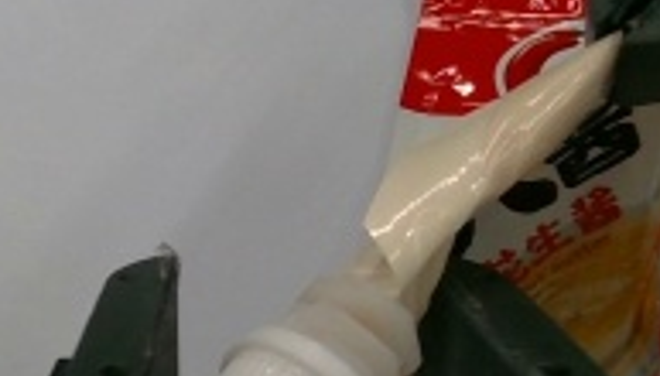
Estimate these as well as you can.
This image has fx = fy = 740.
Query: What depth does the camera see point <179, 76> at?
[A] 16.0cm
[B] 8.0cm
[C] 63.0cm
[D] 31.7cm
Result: [D] 31.7cm
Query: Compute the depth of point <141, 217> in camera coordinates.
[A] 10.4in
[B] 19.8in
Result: [A] 10.4in
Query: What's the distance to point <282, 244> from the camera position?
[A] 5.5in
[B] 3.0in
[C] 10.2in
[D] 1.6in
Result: [C] 10.2in
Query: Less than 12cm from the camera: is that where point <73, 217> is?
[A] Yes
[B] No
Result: [B] No
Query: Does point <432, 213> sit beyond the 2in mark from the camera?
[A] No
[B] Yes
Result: [B] Yes
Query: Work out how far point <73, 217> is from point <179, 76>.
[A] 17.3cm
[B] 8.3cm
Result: [B] 8.3cm
